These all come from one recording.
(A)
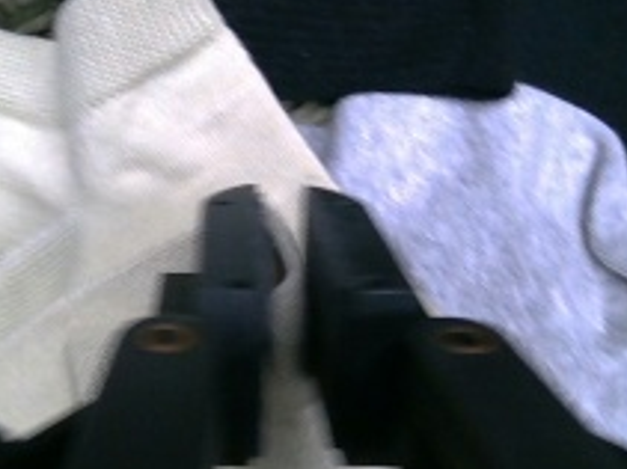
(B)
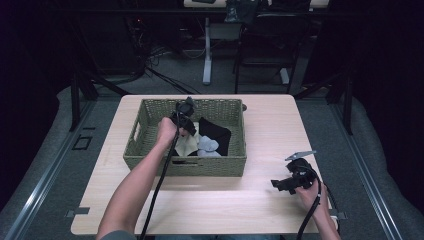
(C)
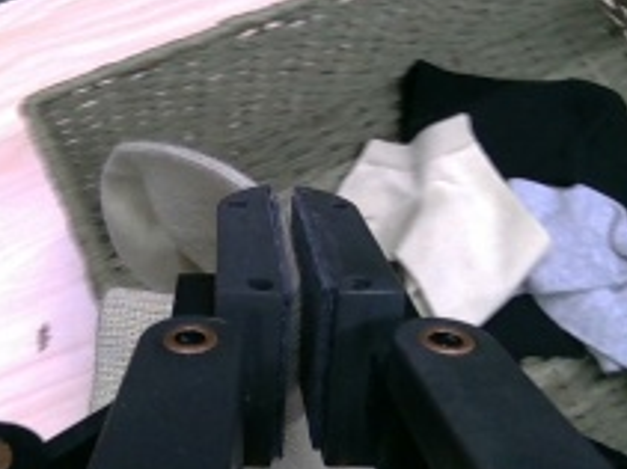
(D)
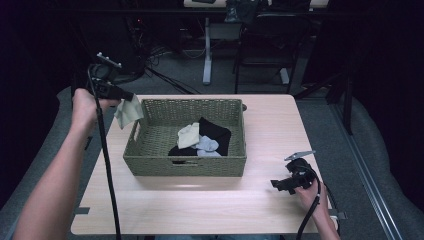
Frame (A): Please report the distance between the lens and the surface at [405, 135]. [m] about 0.154 meters
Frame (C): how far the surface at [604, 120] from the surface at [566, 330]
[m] about 0.143 meters
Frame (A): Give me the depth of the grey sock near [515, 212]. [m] about 0.153 meters
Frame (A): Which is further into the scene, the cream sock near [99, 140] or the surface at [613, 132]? the surface at [613, 132]
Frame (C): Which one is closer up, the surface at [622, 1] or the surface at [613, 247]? the surface at [613, 247]
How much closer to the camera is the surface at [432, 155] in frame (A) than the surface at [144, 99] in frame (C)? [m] 0.146 meters
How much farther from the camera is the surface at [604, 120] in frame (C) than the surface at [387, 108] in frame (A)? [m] 0.274 meters
